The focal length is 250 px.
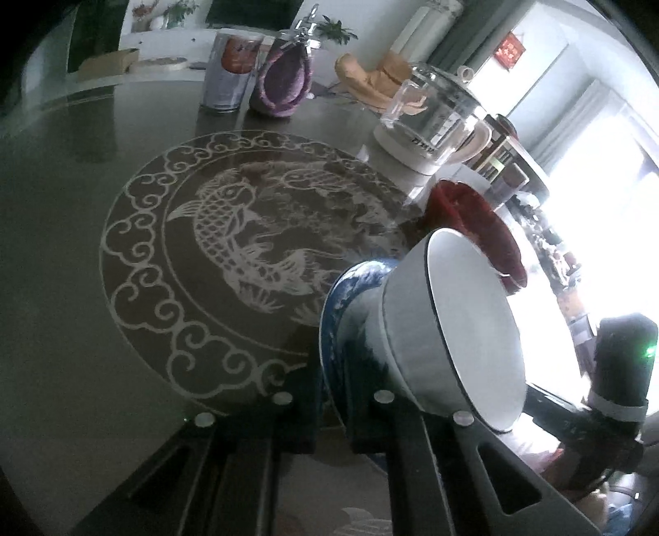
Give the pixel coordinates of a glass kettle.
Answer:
[433, 120]

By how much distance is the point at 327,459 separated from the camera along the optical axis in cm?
13.3

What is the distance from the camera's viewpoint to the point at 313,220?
0.23 metres

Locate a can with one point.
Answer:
(229, 69)

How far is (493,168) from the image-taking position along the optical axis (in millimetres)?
1792

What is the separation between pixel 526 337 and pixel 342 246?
332 mm

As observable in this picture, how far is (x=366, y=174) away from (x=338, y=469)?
32.9cm

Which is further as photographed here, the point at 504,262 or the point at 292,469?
the point at 504,262

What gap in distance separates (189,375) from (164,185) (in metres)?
0.17

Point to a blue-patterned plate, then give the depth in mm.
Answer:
[336, 330], 120 mm

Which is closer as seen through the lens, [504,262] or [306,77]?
[306,77]

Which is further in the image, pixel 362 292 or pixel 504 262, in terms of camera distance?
pixel 504 262

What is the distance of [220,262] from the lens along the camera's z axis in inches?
6.72

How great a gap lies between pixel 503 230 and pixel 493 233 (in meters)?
0.02

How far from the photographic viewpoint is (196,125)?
23.6cm

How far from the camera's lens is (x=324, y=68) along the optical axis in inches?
75.14

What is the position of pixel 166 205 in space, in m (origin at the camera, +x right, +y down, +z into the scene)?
(-0.139, -0.064, 0.171)

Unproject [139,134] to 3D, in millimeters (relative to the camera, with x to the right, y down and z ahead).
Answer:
(-228, -176, 194)

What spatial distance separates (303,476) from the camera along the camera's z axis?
12.1 centimetres

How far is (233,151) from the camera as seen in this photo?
0.24 m

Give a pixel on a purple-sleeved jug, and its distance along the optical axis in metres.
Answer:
(286,83), 0.252 metres
